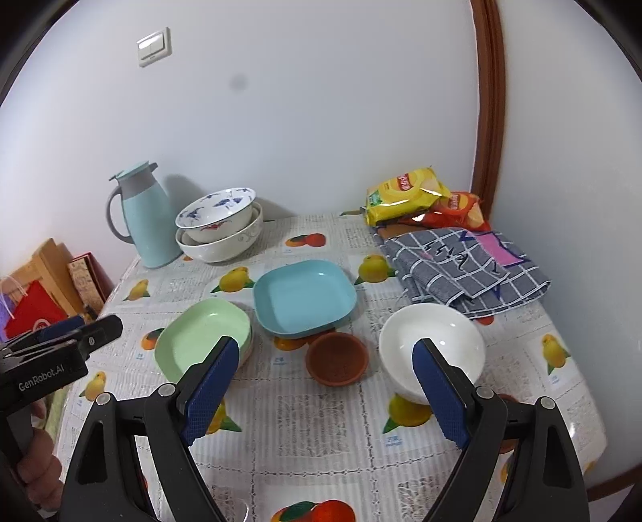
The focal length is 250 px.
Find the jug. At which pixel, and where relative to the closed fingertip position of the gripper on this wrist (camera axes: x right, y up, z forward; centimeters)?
[147,219], offset (-38.4, 15.4, 29.0)

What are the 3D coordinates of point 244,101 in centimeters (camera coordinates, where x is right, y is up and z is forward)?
(-17.6, 37.2, 42.0)

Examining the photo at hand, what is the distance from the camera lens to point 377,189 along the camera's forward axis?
50.3 cm

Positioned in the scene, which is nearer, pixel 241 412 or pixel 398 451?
pixel 398 451

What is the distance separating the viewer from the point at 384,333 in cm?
25.5

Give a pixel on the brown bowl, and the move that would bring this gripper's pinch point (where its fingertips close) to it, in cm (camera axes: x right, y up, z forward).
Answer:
[337, 359], offset (1.2, -6.6, 15.3)

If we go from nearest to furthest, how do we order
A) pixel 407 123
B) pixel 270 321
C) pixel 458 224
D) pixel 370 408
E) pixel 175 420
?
pixel 175 420
pixel 370 408
pixel 270 321
pixel 458 224
pixel 407 123

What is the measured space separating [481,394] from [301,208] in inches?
22.83

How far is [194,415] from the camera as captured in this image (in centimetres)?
6.3

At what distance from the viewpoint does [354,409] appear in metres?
0.245

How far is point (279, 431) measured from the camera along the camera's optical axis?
228mm

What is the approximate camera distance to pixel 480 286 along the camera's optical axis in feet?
1.057

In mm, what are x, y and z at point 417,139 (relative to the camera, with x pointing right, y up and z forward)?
(223, 328, 512)

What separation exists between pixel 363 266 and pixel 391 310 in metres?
0.106

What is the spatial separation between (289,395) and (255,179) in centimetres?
47.3

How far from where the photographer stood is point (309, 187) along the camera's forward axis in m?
0.567

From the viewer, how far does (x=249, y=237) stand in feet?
1.462

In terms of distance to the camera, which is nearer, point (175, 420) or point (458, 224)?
point (175, 420)

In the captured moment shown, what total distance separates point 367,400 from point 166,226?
51.9 centimetres
